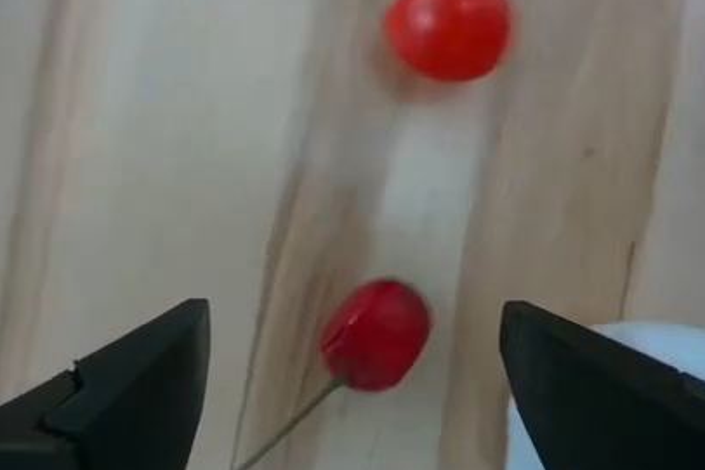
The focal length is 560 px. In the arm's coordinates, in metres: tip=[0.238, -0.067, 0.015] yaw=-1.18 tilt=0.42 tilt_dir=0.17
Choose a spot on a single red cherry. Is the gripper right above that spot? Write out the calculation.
Single red cherry: pixel (375, 333)
Going straight down, the gripper lands at: (352, 320)
Offset right in the picture ~ 0.004 m
Offset up in the picture ~ -0.003 m
Picture right, in the arm's axes = (cos(yaw), sin(yaw)) = (cos(-1.18), sin(-1.18)) = (0.381, -0.925)
Picture up, in the arm's axes = (-sin(yaw), cos(yaw)) = (0.925, 0.381)
Move = offset right * picture right + offset up * picture up = 0.004 * (0.381, -0.925) + (-0.003) * (0.925, 0.381) = (-0.001, -0.005) m
Target = tip + move = (0.238, -0.067) + (-0.001, -0.005) = (0.237, -0.072) m
Length of the move = sqrt((-0.001)**2 + (-0.005)**2) = 0.005 m
Lined up (within 0.02 m)? 0.005 < 0.02, so yes
